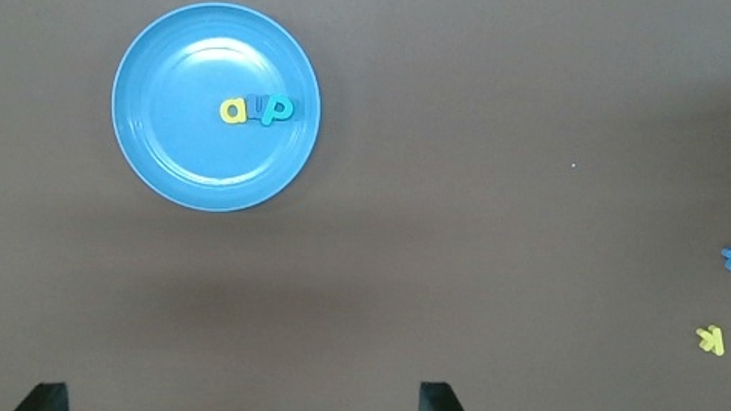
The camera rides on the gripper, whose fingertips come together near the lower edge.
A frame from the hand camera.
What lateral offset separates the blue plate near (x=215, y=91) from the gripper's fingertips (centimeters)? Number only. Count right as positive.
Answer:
-5.7
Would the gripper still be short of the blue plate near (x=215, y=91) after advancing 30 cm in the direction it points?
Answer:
Yep.
